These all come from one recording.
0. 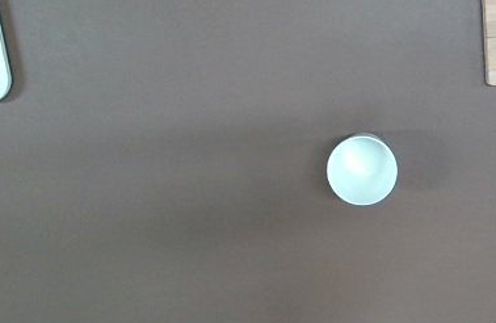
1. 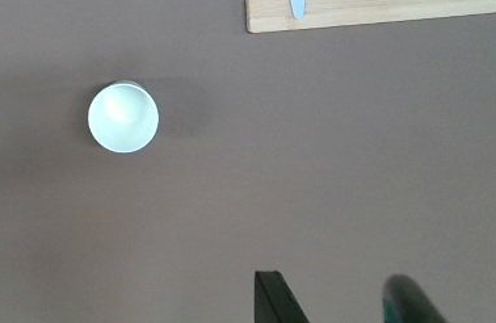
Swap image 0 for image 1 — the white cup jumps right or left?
Left.
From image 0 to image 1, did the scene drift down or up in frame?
Up.
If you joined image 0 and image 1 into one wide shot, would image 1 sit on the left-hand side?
No.
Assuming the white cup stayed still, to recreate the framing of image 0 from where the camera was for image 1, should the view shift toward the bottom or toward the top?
Toward the top.
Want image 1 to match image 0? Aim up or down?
Up.
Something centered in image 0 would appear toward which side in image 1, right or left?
Left.
